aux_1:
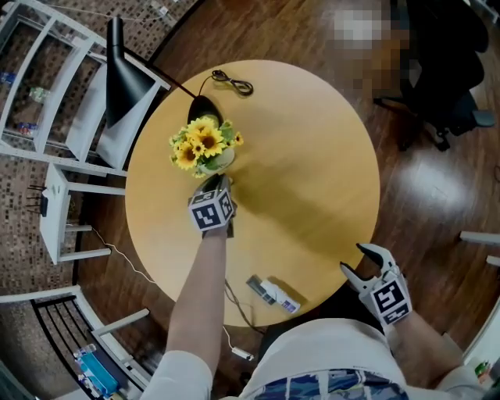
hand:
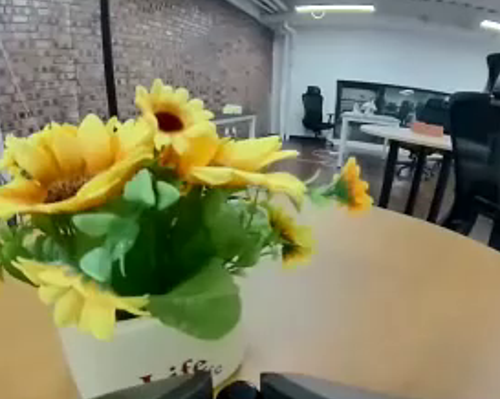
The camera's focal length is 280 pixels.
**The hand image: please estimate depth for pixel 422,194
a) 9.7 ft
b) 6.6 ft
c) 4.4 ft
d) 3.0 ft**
a

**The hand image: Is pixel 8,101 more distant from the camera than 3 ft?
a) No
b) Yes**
b

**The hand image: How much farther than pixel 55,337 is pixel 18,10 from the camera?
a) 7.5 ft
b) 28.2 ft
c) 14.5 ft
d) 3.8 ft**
d

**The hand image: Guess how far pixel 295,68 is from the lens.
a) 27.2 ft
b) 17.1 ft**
b

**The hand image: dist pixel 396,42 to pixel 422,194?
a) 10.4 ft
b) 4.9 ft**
a

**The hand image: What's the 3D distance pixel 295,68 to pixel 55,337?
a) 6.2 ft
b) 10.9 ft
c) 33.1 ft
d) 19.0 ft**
d

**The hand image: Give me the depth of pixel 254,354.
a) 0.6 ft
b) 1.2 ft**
a

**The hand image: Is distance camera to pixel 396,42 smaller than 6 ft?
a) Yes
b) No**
b

